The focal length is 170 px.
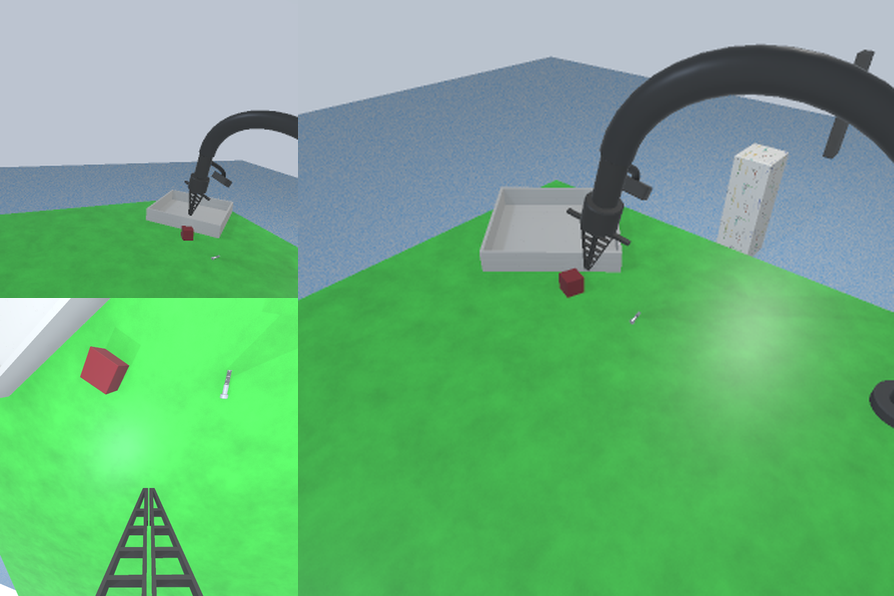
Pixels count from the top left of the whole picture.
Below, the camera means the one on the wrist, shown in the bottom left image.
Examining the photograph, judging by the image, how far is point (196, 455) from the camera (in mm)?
260

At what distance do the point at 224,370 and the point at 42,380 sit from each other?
26.7 cm

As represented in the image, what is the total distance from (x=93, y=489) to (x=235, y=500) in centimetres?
26.7

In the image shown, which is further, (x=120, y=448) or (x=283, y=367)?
(x=120, y=448)

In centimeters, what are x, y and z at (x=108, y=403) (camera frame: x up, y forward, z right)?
(6.6, 25.7, -6.1)

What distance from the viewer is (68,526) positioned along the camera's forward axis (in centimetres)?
42.8

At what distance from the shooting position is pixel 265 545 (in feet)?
1.003

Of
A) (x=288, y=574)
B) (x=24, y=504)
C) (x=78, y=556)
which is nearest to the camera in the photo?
(x=288, y=574)

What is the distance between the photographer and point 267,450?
0.232 metres

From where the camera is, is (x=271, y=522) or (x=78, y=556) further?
(x=78, y=556)

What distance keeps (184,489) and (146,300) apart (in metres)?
0.270

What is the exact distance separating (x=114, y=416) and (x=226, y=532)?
0.291 meters

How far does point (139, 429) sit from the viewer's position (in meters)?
0.264

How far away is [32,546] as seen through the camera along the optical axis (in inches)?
20.65

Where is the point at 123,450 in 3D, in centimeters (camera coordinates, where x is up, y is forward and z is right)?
(-0.7, 28.8, -4.4)

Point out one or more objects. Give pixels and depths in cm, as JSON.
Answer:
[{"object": "bolt", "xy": [226, 386], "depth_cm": 20.3}, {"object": "block", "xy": [103, 370], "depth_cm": 19.8}]

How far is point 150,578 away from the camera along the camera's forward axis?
1.457 feet

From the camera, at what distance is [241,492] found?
0.270 metres
